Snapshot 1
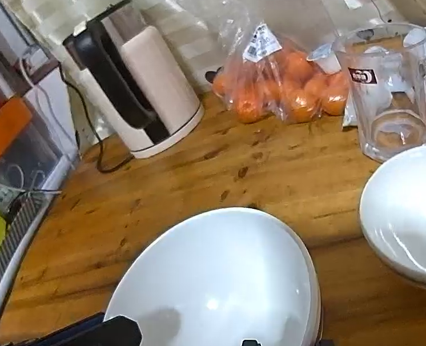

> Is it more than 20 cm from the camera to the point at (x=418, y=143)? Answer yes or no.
Yes
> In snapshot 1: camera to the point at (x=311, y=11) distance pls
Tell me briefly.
Roughly 44 cm from the viewpoint.
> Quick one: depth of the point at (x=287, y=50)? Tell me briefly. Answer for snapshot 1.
Roughly 43 cm.
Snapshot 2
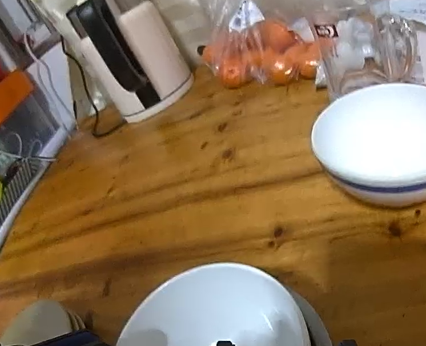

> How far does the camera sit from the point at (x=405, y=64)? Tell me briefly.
Close to 30 cm.
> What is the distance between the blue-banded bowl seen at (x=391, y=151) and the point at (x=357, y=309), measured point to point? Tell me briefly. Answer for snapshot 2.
Looks like 12 cm.
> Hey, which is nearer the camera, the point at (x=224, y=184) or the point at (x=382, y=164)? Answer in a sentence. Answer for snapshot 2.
The point at (x=382, y=164) is nearer.
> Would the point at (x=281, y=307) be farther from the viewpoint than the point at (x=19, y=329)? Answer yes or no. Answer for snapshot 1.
No
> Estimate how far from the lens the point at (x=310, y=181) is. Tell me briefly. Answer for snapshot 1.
About 34 cm from the camera.
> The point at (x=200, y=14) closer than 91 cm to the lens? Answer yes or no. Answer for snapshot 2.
Yes
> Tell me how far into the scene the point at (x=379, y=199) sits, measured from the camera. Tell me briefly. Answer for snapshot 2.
Looks like 20 cm.
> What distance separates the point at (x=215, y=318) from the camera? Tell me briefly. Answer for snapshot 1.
17 cm.
